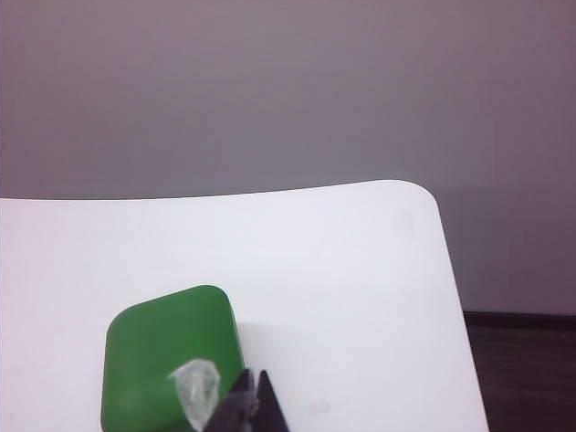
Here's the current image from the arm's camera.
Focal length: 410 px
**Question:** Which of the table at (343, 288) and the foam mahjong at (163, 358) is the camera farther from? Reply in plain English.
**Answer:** Of the table at (343, 288) and the foam mahjong at (163, 358), the more remote from the camera is the table.

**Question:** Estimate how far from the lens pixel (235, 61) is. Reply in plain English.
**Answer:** Seen from the camera, pixel (235, 61) lies at a depth of 0.729 metres.

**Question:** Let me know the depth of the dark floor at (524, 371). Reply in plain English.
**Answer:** The depth of the dark floor at (524, 371) is 1.121 metres.

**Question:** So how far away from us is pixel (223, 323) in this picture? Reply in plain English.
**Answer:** The distance from the camera to pixel (223, 323) comes out to 0.280 metres.

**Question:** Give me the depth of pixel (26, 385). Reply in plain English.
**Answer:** Relative to the camera, pixel (26, 385) sits at a depth of 0.327 metres.

